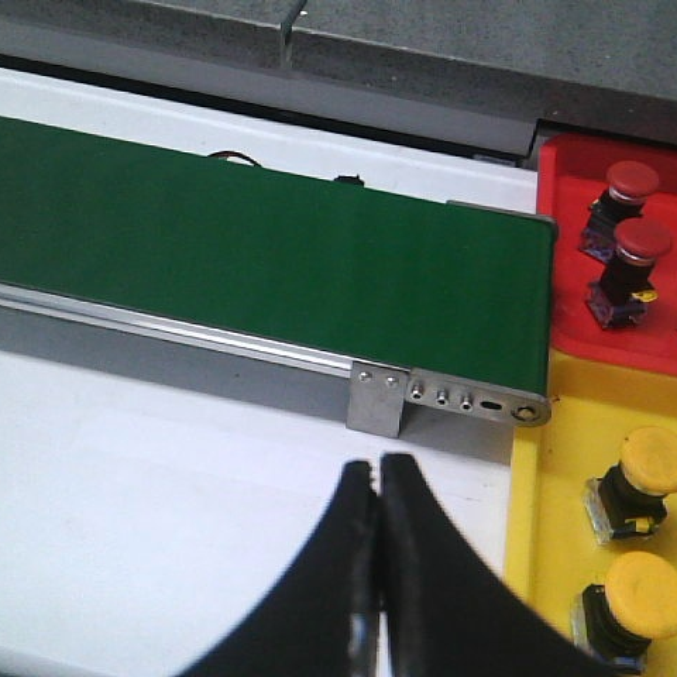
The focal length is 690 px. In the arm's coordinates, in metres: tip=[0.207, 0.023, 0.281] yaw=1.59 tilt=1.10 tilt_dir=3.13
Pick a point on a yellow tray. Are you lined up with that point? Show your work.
Yellow tray: pixel (546, 566)
Going straight down, the gripper lands: below the image
Offset right in the image ~ 0.105 m
Offset up in the image ~ 0.108 m
Image right, in the arm's axes = (cos(yaw), sin(yaw)) = (cos(1.59), sin(1.59)) = (-0.019, 1.000)
Image up, in the arm's axes = (-sin(yaw), cos(yaw)) = (-1.000, -0.019)
Move = offset right * image right + offset up * image up = 0.105 * (-0.019, 1.000) + 0.108 * (-1.000, -0.019) = (-0.110, 0.103) m
Goal = tip + move = (0.207, 0.023) + (-0.110, 0.103) = (0.097, 0.126) m
Length of the move = sqrt((-0.110)**2 + 0.103**2) = 0.151 m
Lined up (within 0.02 m)? 0.151 >= 0.02, so no
